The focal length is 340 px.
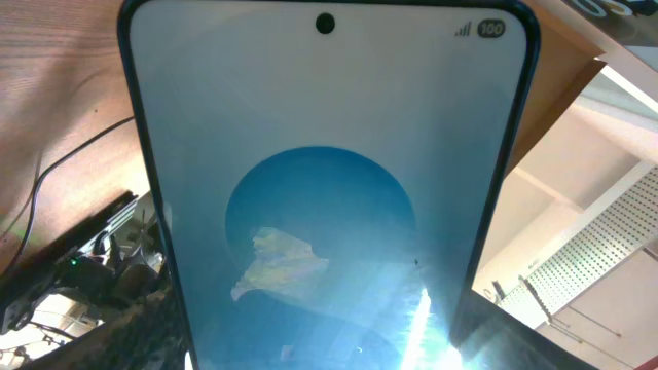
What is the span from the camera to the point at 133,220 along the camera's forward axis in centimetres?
68.5

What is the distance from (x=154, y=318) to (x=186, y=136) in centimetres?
4.0

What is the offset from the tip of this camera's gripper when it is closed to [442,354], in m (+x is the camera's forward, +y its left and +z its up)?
(0.000, -0.033, -0.015)

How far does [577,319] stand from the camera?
6.595 feet

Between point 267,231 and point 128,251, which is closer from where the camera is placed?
point 267,231

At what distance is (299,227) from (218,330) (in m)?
0.038

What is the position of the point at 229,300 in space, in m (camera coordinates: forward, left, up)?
(0.085, 0.026, -0.029)

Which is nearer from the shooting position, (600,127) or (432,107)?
(432,107)

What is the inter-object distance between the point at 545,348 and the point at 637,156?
2383 millimetres

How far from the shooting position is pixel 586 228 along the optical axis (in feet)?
6.506

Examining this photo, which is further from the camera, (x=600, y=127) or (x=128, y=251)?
(x=600, y=127)

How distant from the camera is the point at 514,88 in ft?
0.210

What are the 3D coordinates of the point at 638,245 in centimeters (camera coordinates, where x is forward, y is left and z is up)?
(175.1, -163.9, -31.5)

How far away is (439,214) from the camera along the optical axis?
0.077m

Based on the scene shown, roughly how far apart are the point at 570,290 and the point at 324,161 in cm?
254.2

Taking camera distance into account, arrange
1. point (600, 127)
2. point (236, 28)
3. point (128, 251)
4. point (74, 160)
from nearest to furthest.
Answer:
point (236, 28) < point (74, 160) < point (128, 251) < point (600, 127)

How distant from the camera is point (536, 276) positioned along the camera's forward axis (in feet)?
7.309

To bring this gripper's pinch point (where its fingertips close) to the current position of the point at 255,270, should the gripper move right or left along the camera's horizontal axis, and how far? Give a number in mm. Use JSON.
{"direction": "left", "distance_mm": 17}

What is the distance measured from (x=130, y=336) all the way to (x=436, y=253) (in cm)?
6.9

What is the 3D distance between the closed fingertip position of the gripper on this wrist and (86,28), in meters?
0.391

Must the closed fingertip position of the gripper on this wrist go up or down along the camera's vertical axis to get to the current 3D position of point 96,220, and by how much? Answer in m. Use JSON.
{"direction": "down", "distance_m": 0.028}

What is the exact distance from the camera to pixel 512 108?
66 mm

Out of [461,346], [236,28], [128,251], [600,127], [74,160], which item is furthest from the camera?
[600,127]

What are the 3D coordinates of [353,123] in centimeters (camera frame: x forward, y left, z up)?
(6.8, -0.5, 1.3)

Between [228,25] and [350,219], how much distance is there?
0.155ft

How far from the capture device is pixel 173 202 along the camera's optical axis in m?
0.074

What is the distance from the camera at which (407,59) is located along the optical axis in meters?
0.062
